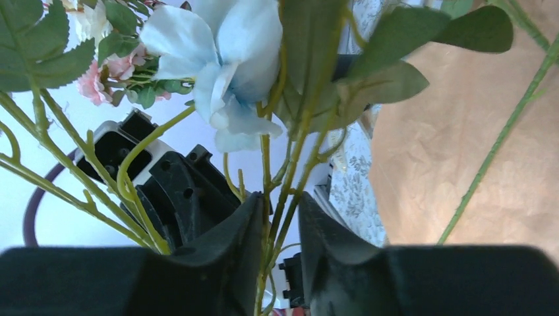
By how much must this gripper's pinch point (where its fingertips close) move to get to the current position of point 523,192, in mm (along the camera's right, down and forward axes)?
(205, 8, 90)

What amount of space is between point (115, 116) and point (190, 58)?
0.595 metres

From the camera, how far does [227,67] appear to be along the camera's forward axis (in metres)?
0.114

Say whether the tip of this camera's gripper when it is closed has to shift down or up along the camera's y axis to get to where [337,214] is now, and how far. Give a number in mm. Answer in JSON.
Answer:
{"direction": "down", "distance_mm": 103}

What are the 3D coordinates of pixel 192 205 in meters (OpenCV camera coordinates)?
(-0.058, 0.028, 0.182)

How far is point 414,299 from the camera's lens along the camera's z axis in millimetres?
29

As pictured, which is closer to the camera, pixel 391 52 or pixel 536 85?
pixel 391 52

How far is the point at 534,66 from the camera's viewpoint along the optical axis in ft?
0.741

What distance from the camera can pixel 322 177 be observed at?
2.564ft

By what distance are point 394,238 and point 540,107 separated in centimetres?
25.9

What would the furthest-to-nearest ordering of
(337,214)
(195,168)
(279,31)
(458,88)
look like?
(337,214) → (458,88) → (195,168) → (279,31)

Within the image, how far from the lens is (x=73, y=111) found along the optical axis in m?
0.594

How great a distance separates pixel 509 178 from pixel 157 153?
0.993 ft

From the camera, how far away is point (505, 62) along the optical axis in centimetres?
24.9

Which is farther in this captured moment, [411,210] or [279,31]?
[411,210]

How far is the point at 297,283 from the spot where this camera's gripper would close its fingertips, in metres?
0.386

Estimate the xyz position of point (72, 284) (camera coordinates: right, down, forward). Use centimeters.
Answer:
(-2.3, 1.3, 3.1)

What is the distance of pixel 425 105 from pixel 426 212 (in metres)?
0.131

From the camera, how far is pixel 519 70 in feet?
0.776

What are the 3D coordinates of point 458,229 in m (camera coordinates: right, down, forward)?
(0.191, 0.074, 0.307)

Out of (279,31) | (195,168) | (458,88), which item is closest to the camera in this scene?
(279,31)

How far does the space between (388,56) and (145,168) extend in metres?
0.195

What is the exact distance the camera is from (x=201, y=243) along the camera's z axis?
0.262 ft

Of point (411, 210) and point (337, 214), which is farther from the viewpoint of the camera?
point (337, 214)

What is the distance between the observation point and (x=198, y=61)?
122 millimetres

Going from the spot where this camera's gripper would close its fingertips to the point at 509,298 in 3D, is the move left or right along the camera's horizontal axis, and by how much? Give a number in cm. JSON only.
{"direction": "right", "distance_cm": 2.4}

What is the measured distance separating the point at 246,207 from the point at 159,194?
115 millimetres
